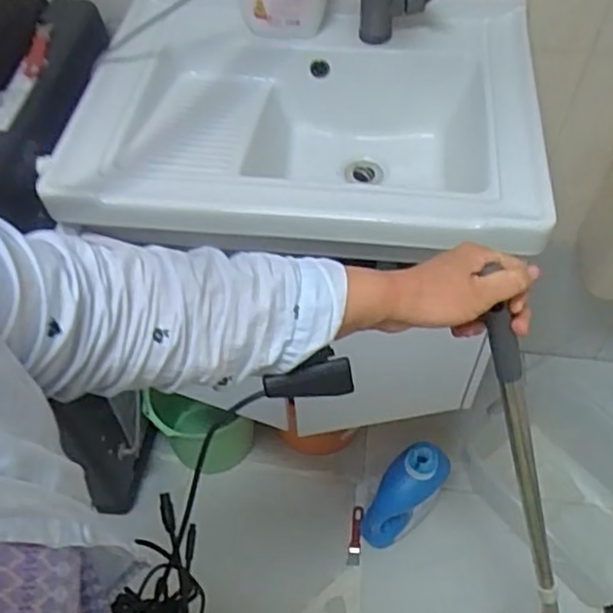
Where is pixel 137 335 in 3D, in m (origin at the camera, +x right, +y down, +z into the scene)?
(-0.112, 0.019, 0.429)

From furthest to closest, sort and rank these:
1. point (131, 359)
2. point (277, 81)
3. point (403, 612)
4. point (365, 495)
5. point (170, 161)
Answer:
point (365, 495), point (403, 612), point (277, 81), point (170, 161), point (131, 359)

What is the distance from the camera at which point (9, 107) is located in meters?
0.899

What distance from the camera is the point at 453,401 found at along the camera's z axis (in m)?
1.031

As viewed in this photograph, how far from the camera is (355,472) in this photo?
1.551m

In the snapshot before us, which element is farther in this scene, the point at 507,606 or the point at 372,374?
the point at 507,606

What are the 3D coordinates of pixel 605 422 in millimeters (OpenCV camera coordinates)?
(772, 299, 1671)

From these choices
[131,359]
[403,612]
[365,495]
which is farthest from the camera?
[365,495]

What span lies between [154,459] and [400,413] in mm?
756

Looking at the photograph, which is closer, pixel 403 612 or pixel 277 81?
pixel 277 81

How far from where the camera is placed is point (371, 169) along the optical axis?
1040 mm

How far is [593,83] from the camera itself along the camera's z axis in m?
1.041

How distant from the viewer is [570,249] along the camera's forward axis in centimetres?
145.9

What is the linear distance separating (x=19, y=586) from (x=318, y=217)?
1.731 feet

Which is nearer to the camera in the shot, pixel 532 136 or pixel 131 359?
pixel 131 359

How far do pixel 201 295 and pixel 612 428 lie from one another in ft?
5.022

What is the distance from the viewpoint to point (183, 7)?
1.020 meters

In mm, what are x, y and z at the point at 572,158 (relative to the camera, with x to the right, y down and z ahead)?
(491, -273, 1195)

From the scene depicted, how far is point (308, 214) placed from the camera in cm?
75.0

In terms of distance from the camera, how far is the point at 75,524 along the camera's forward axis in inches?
13.06

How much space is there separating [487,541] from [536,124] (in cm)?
95.1

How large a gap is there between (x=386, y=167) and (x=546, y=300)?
71.6 cm

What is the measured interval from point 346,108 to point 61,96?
0.517 metres
